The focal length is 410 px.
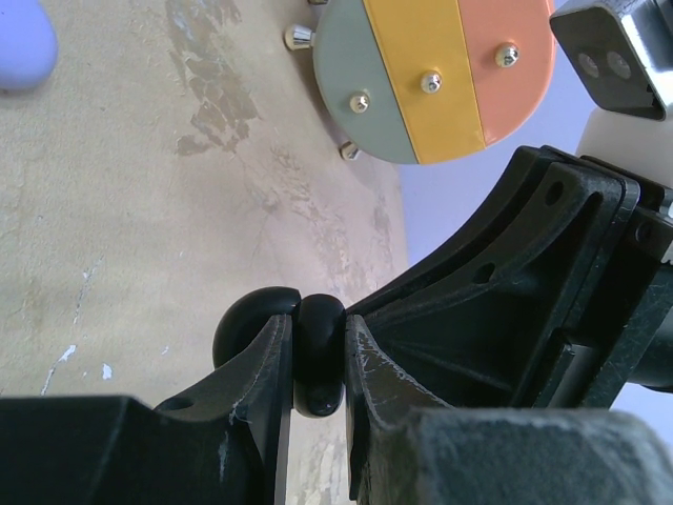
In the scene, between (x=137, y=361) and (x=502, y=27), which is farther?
(x=502, y=27)

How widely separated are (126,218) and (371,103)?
1.016ft

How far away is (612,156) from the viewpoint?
14.7 cm

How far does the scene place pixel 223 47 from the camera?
326 mm

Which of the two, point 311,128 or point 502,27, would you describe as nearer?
point 502,27

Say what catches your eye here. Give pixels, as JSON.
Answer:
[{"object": "black charging case", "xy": [319, 326]}]

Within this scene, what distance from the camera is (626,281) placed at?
0.120 metres

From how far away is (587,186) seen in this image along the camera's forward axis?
11.4cm

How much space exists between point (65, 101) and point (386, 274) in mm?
505

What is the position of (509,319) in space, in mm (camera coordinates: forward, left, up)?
(144, -59, -22)

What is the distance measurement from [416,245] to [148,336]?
0.642 metres

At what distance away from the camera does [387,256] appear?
2.166ft

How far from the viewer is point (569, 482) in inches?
1.16

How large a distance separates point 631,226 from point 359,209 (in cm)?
45.6

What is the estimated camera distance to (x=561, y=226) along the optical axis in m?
0.119

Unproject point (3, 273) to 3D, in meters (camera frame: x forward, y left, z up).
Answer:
(0.164, 0.137, -0.007)

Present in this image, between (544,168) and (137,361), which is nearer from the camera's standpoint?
(544,168)

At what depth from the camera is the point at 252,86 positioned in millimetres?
358
